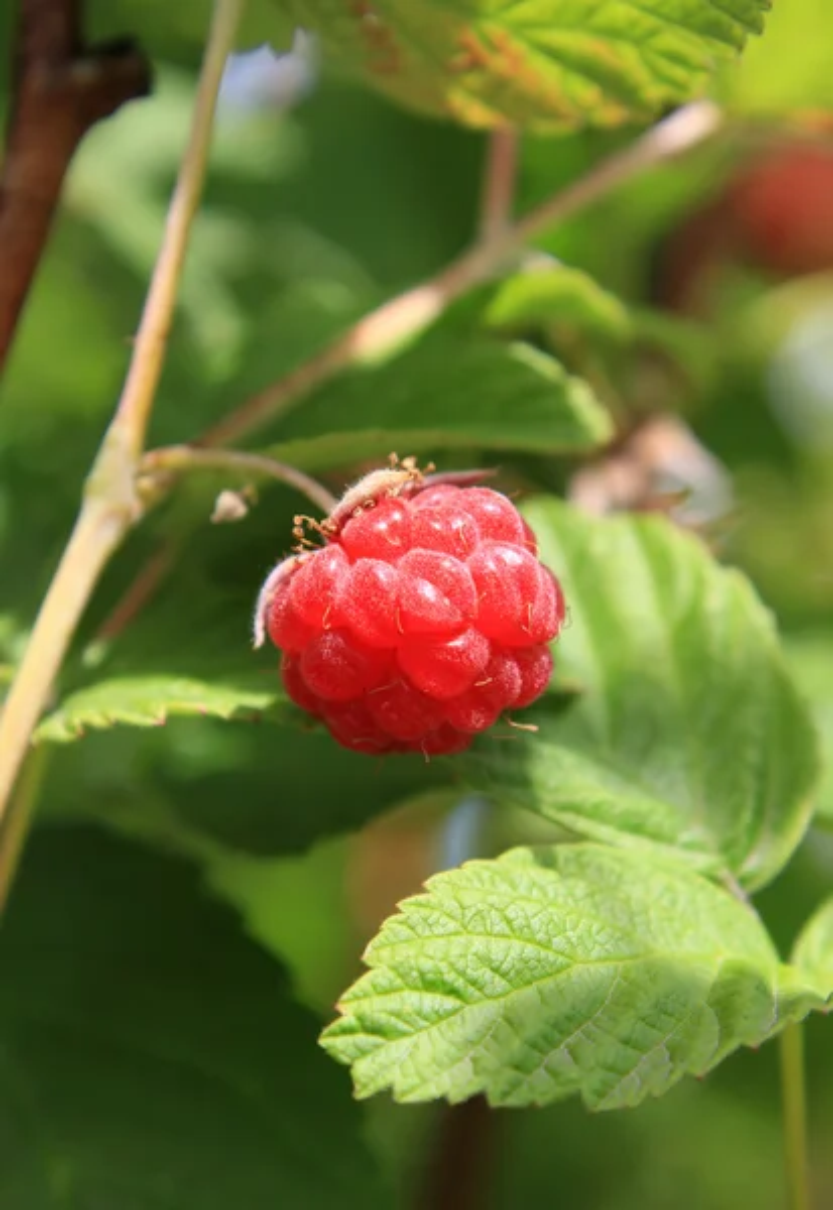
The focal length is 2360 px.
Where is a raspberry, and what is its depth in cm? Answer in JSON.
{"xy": [414, 616], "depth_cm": 15.0}
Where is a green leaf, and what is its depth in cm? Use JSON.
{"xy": [561, 983], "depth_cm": 14.5}
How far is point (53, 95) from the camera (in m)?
0.174
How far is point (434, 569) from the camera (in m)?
0.151
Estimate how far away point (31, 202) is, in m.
0.170
